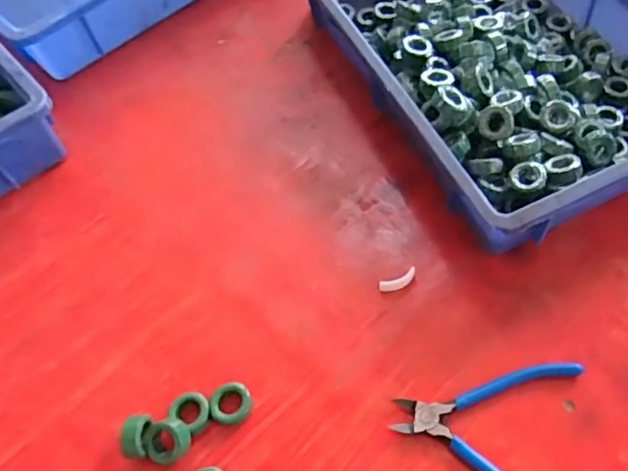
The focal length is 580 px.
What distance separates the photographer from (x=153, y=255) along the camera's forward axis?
0.55m

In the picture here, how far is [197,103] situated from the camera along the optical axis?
0.65 metres

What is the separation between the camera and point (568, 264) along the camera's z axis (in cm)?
48.6

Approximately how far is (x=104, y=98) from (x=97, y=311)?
0.835 feet

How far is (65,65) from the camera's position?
673 millimetres

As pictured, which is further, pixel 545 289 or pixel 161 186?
pixel 161 186

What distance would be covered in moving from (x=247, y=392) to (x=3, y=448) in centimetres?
18.3

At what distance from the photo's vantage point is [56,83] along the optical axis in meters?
0.69

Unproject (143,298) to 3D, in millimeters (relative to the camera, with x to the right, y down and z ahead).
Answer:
(-143, 55, 531)

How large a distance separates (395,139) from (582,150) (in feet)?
0.61

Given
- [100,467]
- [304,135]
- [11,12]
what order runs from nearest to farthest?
[100,467] < [304,135] < [11,12]

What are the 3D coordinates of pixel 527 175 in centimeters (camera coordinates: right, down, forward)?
(18.2, -5.1, 47.5)

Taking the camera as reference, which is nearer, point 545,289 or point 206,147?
point 545,289

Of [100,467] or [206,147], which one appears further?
[206,147]

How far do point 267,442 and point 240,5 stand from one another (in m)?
0.51

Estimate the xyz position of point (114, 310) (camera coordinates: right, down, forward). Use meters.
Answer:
(-0.165, 0.064, 0.529)

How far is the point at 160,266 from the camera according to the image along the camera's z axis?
546mm

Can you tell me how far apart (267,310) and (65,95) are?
0.35m

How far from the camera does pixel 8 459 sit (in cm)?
47.1

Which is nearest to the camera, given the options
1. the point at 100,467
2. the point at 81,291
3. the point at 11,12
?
the point at 100,467

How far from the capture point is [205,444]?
455 mm

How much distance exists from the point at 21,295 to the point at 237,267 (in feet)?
0.60

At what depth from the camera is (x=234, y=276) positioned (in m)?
0.53
